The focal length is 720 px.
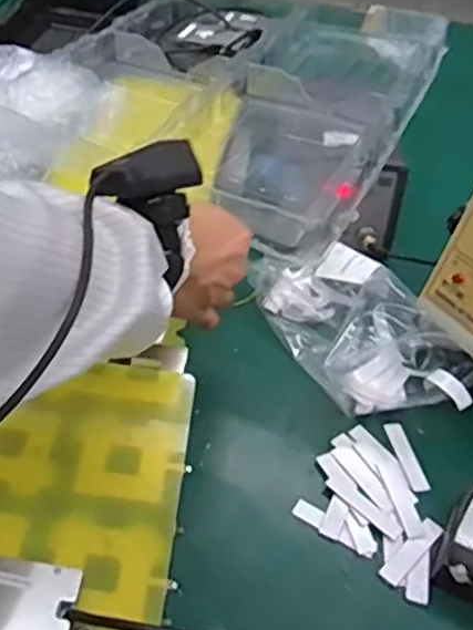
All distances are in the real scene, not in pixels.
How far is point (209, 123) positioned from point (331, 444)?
1.098 feet

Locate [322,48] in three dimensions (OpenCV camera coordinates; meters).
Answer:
(0.101, -0.324, 0.889)

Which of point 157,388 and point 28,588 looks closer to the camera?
point 28,588

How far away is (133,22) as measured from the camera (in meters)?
0.844

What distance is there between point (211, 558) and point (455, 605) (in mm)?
171

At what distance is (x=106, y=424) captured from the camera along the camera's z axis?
1.405ft

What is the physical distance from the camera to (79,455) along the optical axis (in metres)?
0.410

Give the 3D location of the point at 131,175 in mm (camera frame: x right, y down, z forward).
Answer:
(-59, -78, 394)

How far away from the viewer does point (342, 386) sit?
2.071 feet

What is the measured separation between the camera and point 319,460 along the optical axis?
0.591 meters

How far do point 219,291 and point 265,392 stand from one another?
0.144 metres

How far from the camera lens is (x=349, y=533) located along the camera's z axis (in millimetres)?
547

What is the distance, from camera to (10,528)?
376 millimetres

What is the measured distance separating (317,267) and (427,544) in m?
0.266

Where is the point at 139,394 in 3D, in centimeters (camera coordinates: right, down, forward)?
(-6.2, 5.0, 44.7)

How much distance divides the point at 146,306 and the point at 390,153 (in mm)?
419

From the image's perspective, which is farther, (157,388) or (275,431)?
(275,431)

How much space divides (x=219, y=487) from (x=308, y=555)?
3.26 inches

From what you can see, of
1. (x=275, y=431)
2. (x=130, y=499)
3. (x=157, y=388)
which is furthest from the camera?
(x=275, y=431)

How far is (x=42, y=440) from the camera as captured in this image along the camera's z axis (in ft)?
1.356

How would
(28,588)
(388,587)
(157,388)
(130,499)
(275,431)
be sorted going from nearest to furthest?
(28,588)
(130,499)
(157,388)
(388,587)
(275,431)

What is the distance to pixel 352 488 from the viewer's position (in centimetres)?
57.5
